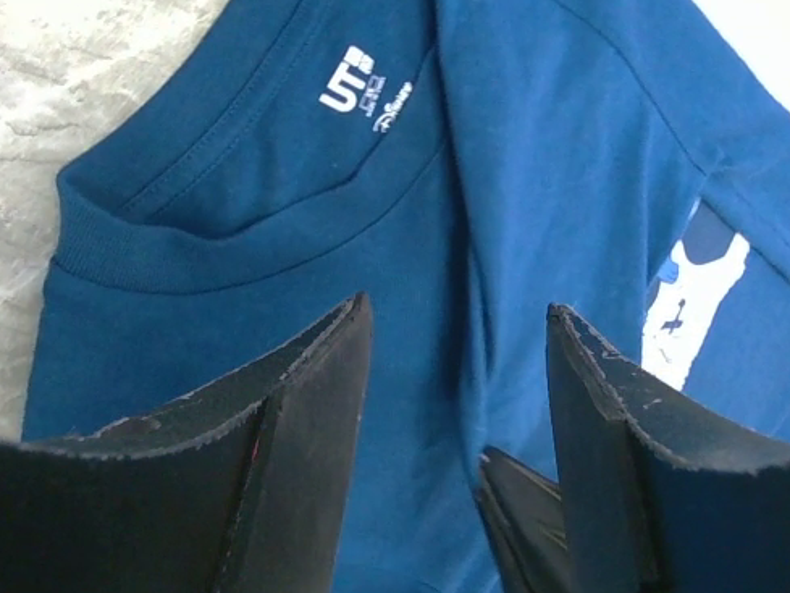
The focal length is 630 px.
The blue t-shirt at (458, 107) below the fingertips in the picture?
no

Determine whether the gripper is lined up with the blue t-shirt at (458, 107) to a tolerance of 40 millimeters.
yes

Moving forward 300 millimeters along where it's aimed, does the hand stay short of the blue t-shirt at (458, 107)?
no

